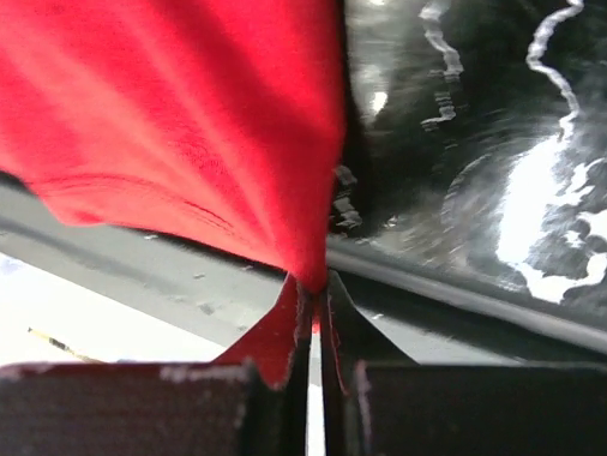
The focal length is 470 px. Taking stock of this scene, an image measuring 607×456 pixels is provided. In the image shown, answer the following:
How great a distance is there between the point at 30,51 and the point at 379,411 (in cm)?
13.1

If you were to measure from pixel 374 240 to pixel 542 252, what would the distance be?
46 mm

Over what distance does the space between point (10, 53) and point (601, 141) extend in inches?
5.62

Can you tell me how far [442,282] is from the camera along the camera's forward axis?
0.141m

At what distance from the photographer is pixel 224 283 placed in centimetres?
21.6

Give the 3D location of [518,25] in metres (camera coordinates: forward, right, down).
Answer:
(0.070, 0.033, -0.031)

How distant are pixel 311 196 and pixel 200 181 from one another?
0.110 ft

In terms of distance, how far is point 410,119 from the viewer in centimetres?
9.5

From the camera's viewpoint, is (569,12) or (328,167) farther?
(328,167)

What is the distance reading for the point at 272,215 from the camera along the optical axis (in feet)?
0.396

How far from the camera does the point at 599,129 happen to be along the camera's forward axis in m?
0.077

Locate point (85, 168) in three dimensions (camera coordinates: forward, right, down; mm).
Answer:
(154, -71, -19)

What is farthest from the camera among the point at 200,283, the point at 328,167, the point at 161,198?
the point at 200,283

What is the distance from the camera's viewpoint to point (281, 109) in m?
0.102

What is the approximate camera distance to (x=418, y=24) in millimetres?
78

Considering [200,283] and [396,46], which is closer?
[396,46]

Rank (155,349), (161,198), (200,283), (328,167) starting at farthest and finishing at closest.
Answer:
(155,349)
(200,283)
(161,198)
(328,167)

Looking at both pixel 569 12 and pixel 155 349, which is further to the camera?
pixel 155 349

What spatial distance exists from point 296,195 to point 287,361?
4.8 cm

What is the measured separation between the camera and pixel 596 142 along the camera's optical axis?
7.9cm

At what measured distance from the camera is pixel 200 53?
0.320 ft

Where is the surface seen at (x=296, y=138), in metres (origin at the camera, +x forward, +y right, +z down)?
(0.106, -0.001, -0.020)

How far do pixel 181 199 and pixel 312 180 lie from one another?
0.169 feet
